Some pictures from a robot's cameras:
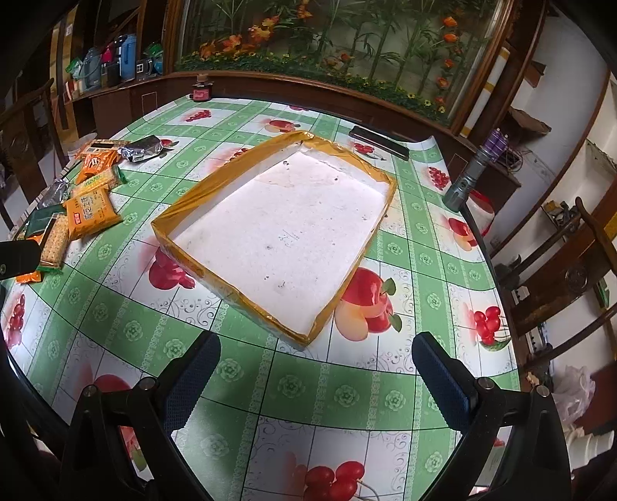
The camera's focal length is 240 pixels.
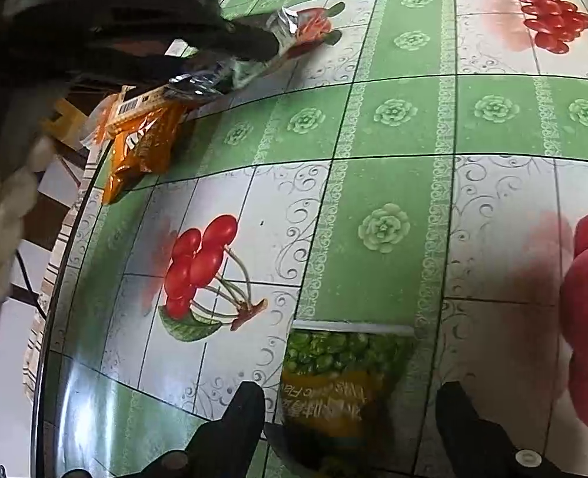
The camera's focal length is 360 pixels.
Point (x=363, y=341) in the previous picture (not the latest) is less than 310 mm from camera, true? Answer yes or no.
yes
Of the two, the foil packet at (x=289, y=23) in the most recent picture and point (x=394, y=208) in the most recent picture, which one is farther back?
The foil packet at (x=289, y=23) in the most recent picture, I'd say.
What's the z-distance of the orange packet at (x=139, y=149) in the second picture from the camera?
It's 237 mm away.
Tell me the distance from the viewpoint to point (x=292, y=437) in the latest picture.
129 mm from the camera.
